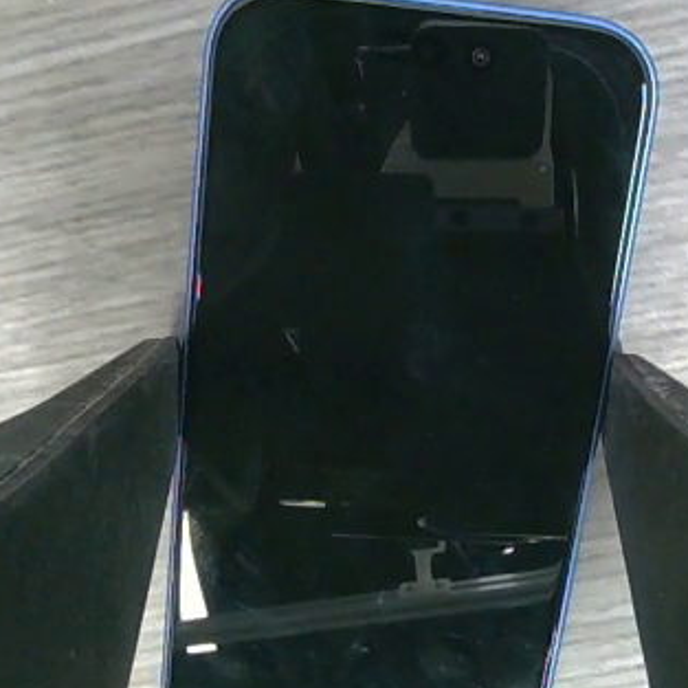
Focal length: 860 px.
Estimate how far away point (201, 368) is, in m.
0.14
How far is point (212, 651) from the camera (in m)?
0.16
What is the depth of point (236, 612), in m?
0.15
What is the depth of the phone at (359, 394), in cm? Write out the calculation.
Real span ≈ 7.0 cm
Edge pixels: (183, 373), (596, 423)
Apparent span = √((596 - 183)² + (423 - 373)²) = 416 px
Depth = focal length × real span / apparent span = 860 × 7.0 / 416 = 14.5 cm
